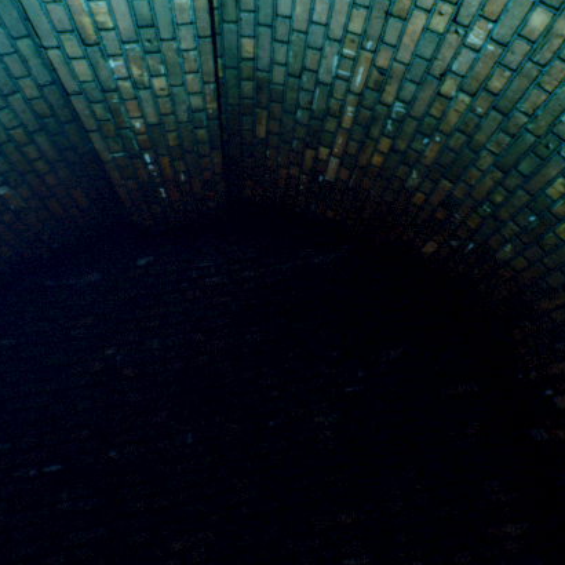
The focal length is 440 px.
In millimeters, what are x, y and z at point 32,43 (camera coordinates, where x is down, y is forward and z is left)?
(-1196, 2104, 1245)

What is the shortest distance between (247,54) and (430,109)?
107cm

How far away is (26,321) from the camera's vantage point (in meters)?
3.53

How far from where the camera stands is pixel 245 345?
368 cm

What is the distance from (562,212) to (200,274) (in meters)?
2.73

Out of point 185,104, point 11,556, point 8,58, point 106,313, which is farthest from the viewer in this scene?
point 106,313

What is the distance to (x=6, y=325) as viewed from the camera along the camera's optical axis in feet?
11.4

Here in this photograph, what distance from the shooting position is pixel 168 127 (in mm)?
2719

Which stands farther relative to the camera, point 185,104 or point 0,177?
point 0,177

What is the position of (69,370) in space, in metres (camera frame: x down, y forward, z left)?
(0.64, 3.48, 1.61)

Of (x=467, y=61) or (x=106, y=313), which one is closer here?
(x=467, y=61)

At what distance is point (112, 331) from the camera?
3632mm

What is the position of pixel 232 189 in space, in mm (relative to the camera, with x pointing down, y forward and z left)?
(-815, 3745, 431)

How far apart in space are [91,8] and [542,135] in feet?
7.18

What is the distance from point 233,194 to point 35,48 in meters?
1.93

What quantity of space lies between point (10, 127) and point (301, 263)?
2343mm

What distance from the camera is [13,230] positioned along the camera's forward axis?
322cm

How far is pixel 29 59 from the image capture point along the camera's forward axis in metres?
2.18

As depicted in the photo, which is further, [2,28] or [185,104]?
[185,104]

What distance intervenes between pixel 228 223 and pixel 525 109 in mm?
2643

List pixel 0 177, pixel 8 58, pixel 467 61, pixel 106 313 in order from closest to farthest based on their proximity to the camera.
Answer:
pixel 467 61 < pixel 8 58 < pixel 0 177 < pixel 106 313

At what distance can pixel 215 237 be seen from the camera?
3987 millimetres

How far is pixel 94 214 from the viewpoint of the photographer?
361cm
